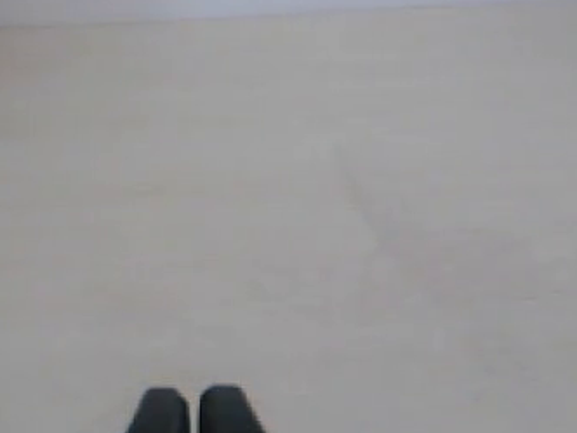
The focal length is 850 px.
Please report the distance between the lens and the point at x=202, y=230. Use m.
approximately 0.444 m
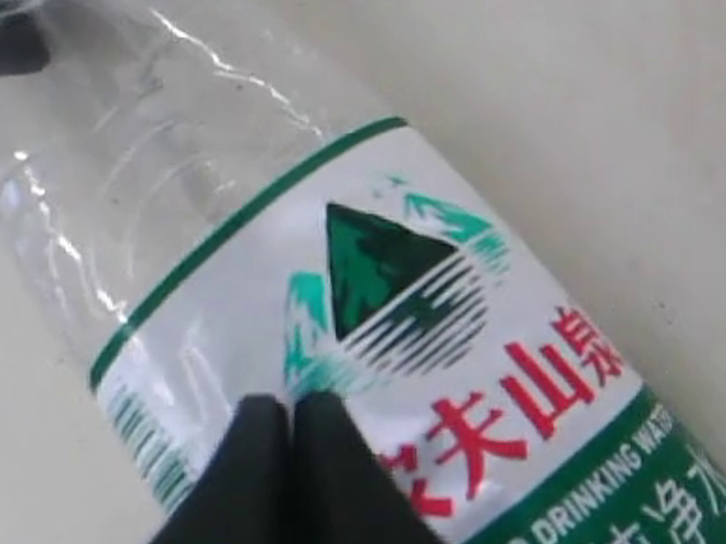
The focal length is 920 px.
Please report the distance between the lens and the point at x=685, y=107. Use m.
approximately 0.152 m
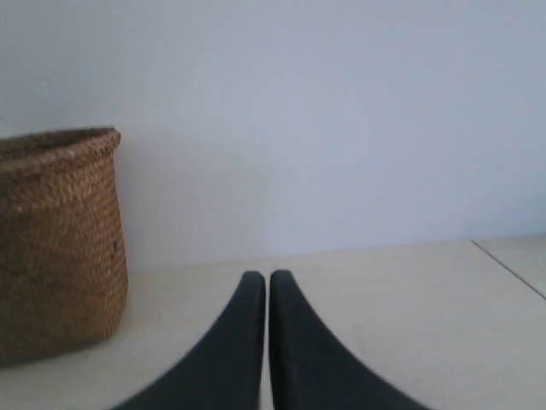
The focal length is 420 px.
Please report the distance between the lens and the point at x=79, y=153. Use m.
approximately 0.480 m
